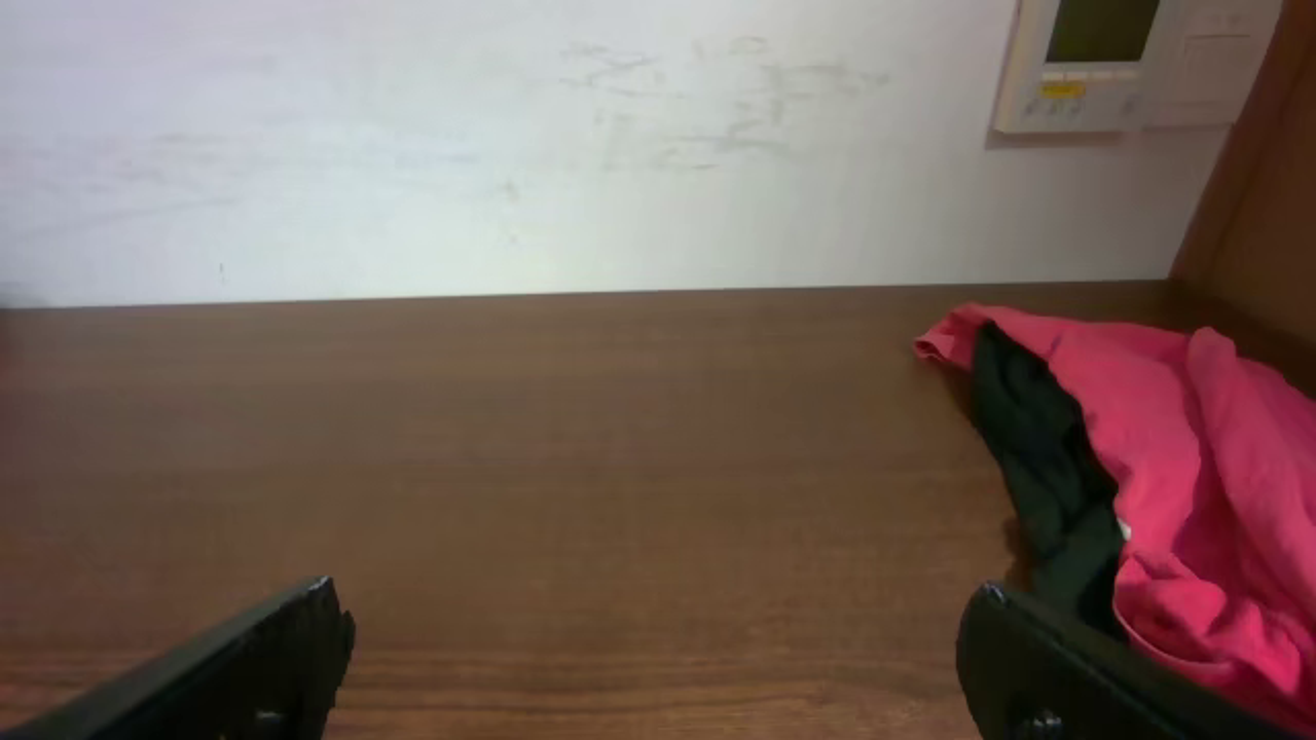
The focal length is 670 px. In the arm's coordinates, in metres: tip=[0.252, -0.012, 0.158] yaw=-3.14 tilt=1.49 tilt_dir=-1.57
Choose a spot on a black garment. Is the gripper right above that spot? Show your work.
Black garment: at (1025, 410)
Spot straight below the gripper: below the picture
Error right in the picture ≈ 0.219 m
Error up in the picture ≈ 0.271 m
Picture right, in the arm's axes = (cos(yaw), sin(yaw)) = (cos(-3.14), sin(-3.14)) = (-1.000, -0.002)
Picture up, in the arm's axes = (-sin(yaw), cos(yaw)) = (0.002, -1.000)
Move = error right * picture right + error up * picture up = 0.219 * (-1.000, -0.002) + 0.271 * (0.002, -1.000) = (-0.218, -0.271) m
Target = tip + move = (0.252, -0.012) + (-0.218, -0.271) = (0.034, -0.283) m
Distance to move = sqrt((-0.218)^2 + (-0.271)^2) = 0.348 m
Lined up (within 0.02 m)? 0.348 >= 0.02, so no
